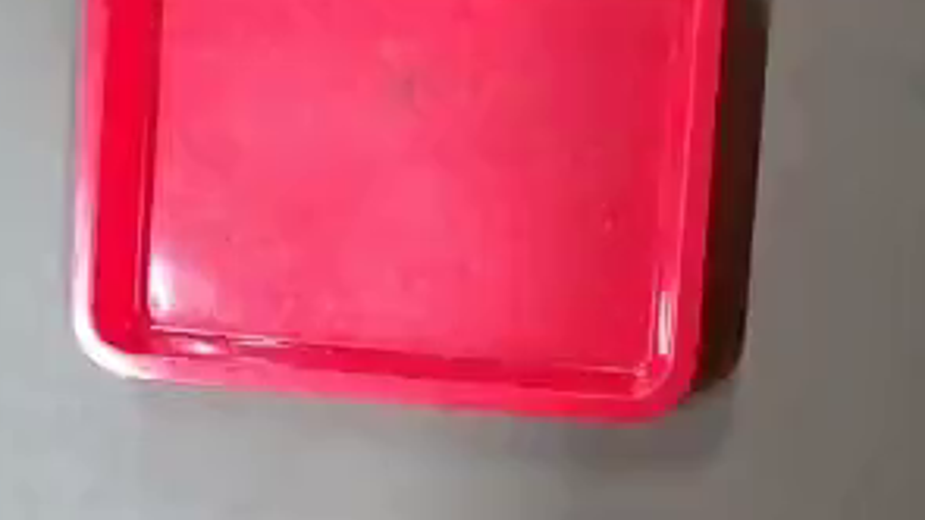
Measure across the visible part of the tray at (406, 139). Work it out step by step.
True size ≈ 35.6 cm
Edge pixels: (76, 119), (752, 162)
Size in pixels = √((752 - 76)² + (162 - 119)²) = 677 px
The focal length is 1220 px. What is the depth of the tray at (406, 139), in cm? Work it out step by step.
Depth = focal length × true size / size in pixels = 1220 × 35.6 / 677 = 64.2 cm
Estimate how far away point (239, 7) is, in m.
0.66
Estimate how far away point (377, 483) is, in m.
0.66
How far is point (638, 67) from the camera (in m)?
0.63
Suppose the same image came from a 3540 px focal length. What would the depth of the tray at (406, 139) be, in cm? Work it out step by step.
Depth = focal length × true size / size in pixels = 3540 × 35.6 / 677 = 186.2 cm
